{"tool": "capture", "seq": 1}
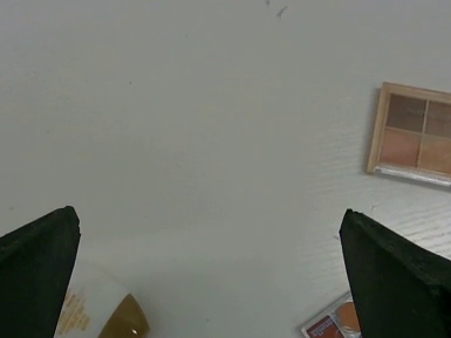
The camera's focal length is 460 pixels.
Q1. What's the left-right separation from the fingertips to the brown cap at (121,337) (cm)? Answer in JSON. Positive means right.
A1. {"right_cm": -6.3}

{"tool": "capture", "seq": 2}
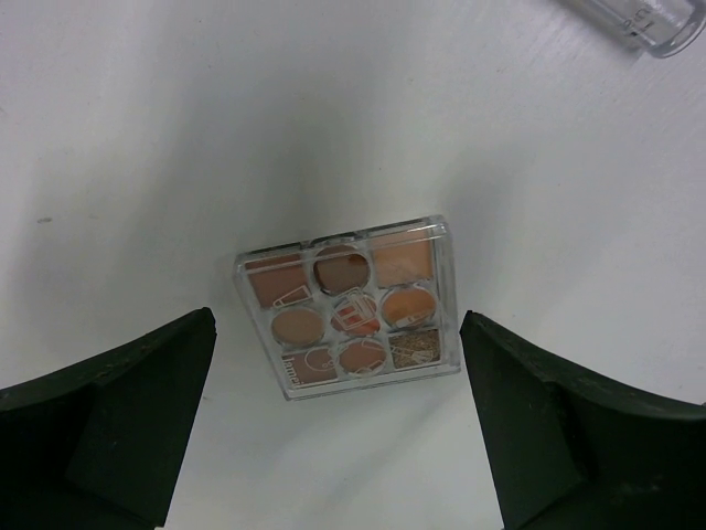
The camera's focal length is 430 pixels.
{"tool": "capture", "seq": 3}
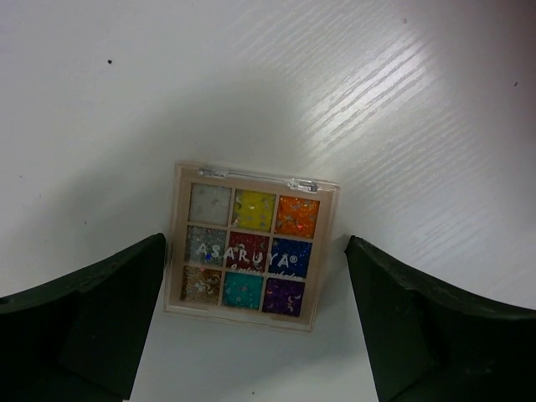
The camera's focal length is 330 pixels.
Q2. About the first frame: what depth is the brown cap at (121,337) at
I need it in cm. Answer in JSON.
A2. {"value_cm": 29.4}

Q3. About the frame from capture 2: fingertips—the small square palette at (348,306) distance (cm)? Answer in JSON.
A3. {"value_cm": 0.7}

